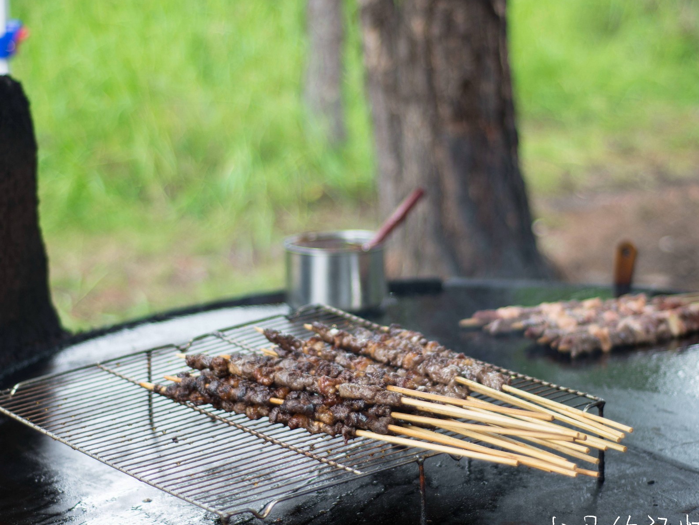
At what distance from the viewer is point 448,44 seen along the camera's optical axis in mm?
5830

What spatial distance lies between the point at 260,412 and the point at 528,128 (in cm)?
1071

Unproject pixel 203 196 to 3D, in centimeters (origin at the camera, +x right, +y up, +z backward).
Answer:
(-167, 75, -939)

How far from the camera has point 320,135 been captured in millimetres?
10100

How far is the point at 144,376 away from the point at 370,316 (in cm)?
121

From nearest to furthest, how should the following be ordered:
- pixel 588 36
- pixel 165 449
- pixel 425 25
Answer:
pixel 165 449 → pixel 425 25 → pixel 588 36

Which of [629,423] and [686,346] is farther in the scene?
[686,346]

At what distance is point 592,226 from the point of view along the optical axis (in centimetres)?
939

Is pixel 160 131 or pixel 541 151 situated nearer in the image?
pixel 160 131

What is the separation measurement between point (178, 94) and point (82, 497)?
321 inches

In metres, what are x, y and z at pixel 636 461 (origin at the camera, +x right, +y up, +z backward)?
(0.97, -0.67, -2.79)

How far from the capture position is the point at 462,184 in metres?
6.05

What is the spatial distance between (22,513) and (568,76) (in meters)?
12.4

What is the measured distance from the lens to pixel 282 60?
11009 millimetres

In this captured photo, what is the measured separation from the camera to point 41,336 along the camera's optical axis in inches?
151

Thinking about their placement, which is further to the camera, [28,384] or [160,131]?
[160,131]

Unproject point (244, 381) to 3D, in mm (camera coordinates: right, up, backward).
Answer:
(-346, -392, -2717)

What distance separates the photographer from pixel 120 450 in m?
2.72

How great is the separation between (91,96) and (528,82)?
6851 mm

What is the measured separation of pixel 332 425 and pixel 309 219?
6936 mm

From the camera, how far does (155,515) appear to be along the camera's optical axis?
2516 mm

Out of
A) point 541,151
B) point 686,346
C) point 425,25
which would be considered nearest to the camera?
point 686,346

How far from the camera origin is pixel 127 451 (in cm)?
260
